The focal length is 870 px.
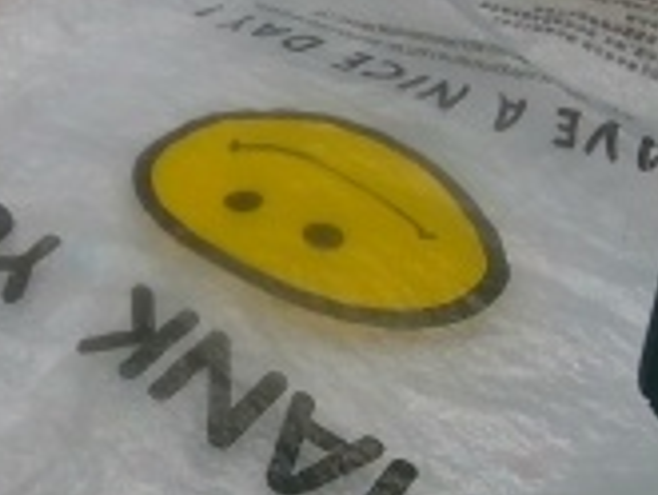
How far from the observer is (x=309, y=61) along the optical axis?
333 millimetres

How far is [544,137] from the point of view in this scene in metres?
0.307

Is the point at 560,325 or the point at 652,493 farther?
the point at 560,325

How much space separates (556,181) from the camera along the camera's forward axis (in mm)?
296

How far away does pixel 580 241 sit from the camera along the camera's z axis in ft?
0.904

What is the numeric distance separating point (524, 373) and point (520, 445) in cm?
2.2

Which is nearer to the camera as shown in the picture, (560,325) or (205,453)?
(205,453)

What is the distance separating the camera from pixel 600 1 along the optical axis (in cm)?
32.6

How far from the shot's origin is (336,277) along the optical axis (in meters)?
0.245

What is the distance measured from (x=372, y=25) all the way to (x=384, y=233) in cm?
12.0

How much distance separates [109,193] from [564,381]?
0.137 m

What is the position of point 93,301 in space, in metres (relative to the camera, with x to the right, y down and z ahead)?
(-0.063, 0.015, 0.227)

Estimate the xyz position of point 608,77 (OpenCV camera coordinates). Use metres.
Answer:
(0.092, -0.058, 0.314)

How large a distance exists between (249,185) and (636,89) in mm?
135

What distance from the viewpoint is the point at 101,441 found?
0.198 m

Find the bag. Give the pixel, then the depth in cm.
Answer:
(261, 297), 23.6 cm

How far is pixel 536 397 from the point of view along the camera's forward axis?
0.227 metres

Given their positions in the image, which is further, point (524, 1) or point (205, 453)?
point (524, 1)
